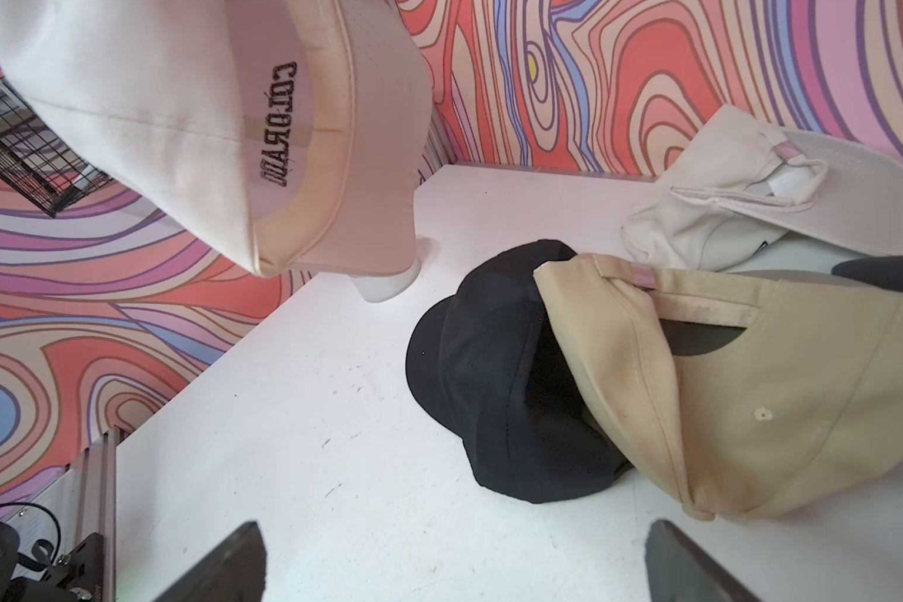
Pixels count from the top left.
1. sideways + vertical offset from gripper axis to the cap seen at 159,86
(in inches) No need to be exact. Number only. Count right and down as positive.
[-5, -4]
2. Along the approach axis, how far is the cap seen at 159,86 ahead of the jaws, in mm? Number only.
110
